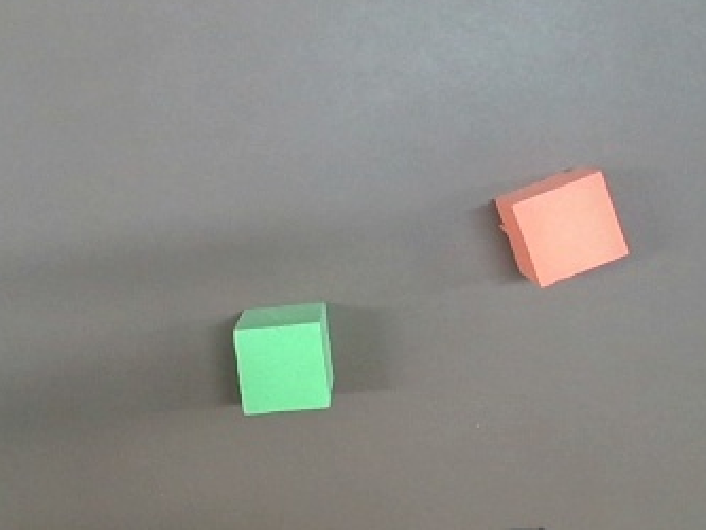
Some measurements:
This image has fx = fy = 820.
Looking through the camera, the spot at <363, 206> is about 59.1 cm away.
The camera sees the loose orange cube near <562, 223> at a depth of 53.5 cm.
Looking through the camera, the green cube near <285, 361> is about 55.0 cm away.
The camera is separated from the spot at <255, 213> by 59.1 cm.
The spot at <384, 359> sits 61.1 cm from the camera.
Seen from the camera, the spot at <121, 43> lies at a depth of 56.8 cm.
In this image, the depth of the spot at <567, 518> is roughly 63.5 cm.
